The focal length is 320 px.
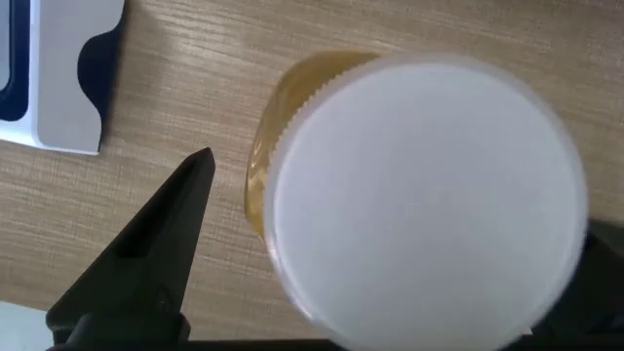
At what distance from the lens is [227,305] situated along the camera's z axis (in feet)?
0.689

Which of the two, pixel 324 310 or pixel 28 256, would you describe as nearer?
pixel 324 310

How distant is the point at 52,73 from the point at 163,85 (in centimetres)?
5.6

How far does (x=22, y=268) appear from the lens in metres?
0.208

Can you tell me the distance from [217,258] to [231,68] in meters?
0.123

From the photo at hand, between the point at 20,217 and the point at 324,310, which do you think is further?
the point at 20,217

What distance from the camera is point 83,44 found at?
18.4cm

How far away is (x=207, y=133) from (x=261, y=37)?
0.069 m

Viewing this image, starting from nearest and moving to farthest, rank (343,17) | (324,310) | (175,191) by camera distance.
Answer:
(324,310), (175,191), (343,17)

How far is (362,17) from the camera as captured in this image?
20.0cm

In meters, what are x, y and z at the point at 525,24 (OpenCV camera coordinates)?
(0.137, -0.095, 0.204)

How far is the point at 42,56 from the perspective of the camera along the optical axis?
16.5 centimetres

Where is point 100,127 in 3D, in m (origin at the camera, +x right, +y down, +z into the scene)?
(-0.135, -0.029, 0.204)

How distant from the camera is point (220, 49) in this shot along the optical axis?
20.1 centimetres

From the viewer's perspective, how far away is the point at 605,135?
20.9 cm

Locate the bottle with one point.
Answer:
(428, 254)

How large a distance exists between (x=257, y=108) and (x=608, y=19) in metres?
0.232

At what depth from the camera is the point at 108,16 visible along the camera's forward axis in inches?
7.64
